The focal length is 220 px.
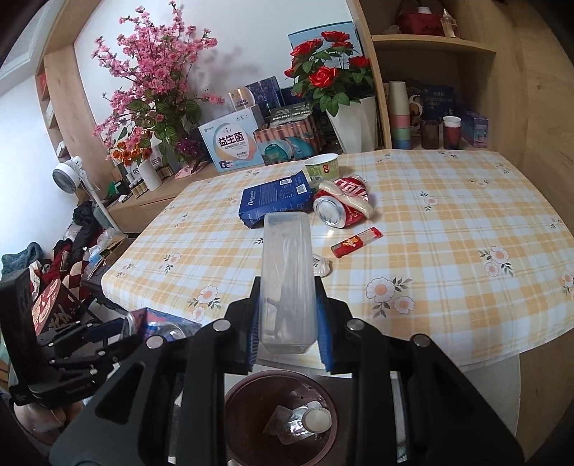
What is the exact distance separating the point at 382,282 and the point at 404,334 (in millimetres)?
82

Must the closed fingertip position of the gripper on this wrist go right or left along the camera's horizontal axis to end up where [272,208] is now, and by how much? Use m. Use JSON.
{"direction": "left", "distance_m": 0.030}

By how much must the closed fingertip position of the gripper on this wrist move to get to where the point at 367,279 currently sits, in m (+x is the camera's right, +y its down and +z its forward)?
(0.108, 0.031, 0.156)

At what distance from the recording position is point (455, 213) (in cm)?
31.8

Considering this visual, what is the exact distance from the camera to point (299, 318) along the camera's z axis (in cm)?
10.1

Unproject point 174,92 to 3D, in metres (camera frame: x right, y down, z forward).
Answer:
(-0.583, -0.707, 0.868)

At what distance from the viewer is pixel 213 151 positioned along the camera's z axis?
2.893 feet

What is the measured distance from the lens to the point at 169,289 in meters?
0.379

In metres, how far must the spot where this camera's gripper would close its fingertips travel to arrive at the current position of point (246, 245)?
0.302

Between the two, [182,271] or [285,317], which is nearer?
[285,317]

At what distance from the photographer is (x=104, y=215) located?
1.362 m

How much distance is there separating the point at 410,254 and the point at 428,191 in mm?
191

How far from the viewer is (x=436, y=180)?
1.354 ft

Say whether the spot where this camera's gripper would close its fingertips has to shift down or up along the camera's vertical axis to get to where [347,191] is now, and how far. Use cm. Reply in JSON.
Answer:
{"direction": "up", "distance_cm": 10.6}

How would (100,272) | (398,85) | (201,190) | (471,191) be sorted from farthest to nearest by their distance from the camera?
(100,272)
(201,190)
(398,85)
(471,191)

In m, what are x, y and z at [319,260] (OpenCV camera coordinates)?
(0.046, 0.044, 0.320)

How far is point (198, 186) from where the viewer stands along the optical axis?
2.605 feet

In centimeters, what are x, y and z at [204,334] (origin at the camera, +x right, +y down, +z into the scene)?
(-2.9, 3.7, 6.8)

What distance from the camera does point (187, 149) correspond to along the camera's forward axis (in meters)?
1.081

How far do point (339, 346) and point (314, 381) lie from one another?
1.360ft

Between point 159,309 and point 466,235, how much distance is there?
55.7cm

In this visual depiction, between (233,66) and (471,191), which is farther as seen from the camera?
(233,66)

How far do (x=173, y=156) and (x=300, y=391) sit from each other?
1434 millimetres

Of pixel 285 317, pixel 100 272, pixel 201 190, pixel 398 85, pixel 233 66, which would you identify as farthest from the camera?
pixel 100 272

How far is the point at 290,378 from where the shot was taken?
0.413 m

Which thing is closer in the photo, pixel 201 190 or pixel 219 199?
pixel 219 199

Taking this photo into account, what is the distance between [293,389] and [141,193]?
142.3 centimetres
